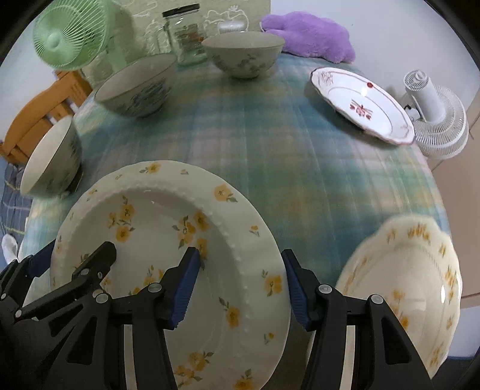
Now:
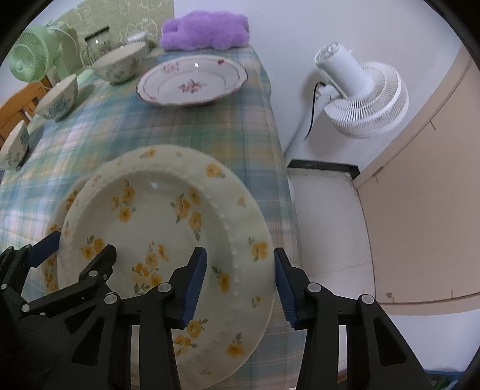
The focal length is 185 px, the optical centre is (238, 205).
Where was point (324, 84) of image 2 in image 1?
[410, 107]
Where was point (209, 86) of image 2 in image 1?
[375, 114]
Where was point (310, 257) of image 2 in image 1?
hidden
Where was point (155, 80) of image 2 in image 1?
[324, 91]
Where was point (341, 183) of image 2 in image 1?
hidden
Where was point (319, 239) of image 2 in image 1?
hidden
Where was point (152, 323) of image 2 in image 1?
on the gripper
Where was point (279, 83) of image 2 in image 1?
hidden
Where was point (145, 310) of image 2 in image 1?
on the gripper
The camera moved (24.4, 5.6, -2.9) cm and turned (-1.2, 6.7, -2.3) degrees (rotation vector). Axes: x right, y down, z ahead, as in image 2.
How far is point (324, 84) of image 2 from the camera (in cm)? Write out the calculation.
Same point in image 1: (410, 107)
Lens distortion: too large to triangulate
Estimated depth ≈ 38.6 cm
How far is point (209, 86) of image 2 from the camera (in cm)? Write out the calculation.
Same point in image 1: (375, 114)
Lens distortion: too large to triangulate
Estimated depth ≈ 25.5 cm
